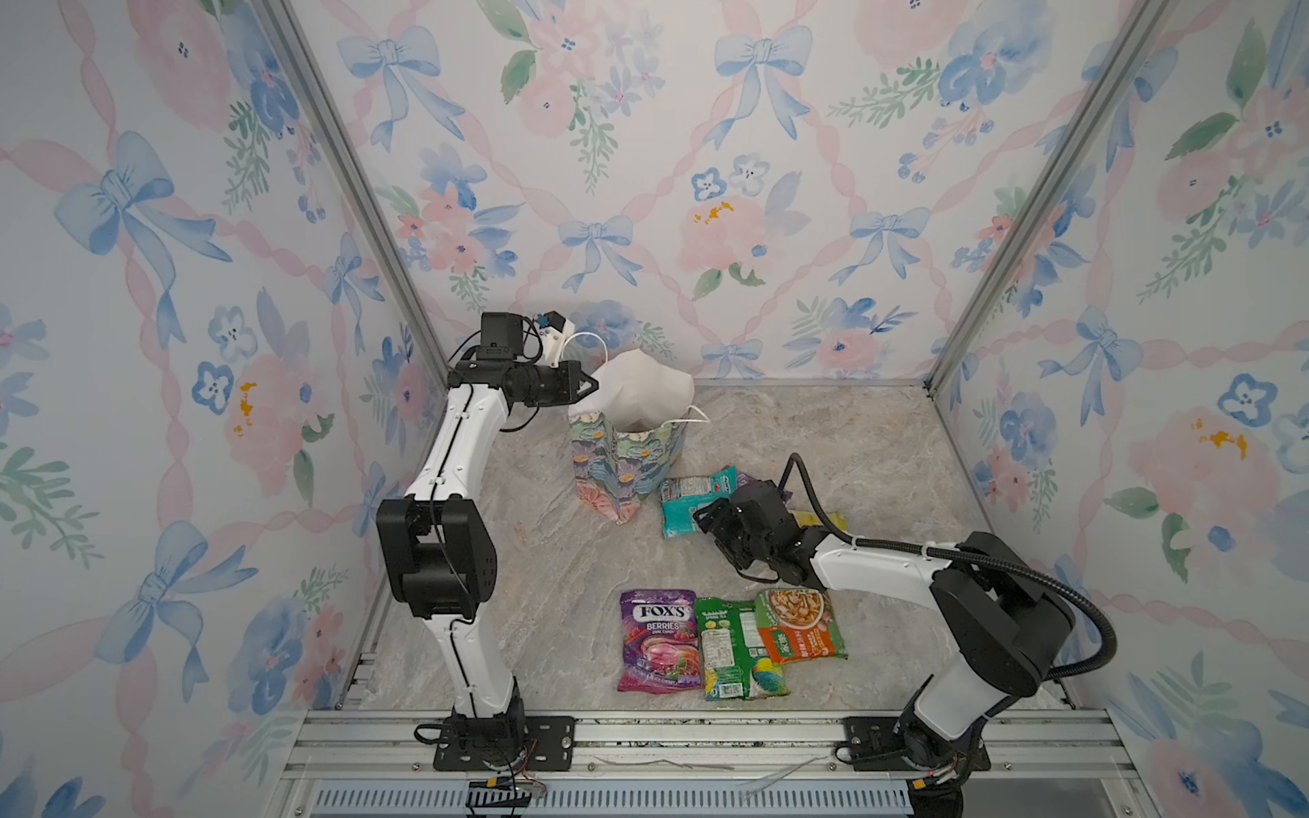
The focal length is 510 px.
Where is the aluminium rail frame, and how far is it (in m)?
(624, 766), 0.741 m
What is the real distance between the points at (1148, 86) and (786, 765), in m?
1.107
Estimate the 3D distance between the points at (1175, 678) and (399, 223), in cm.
140.8
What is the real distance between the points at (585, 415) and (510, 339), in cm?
17.2
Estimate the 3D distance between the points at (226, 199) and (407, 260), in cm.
39.6
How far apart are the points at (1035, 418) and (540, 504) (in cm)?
95.1
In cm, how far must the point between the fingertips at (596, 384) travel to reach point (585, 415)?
8.4
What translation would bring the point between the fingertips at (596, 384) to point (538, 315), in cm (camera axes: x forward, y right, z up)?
-9.1, -7.9, 9.7
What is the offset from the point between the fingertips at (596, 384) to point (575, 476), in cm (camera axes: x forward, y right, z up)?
6.7, -4.8, -16.7
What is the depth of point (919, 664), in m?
0.831
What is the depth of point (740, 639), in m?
0.827
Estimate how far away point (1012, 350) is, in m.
1.023
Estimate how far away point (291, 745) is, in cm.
75.5
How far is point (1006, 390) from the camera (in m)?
1.021
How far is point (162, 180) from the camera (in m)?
0.538
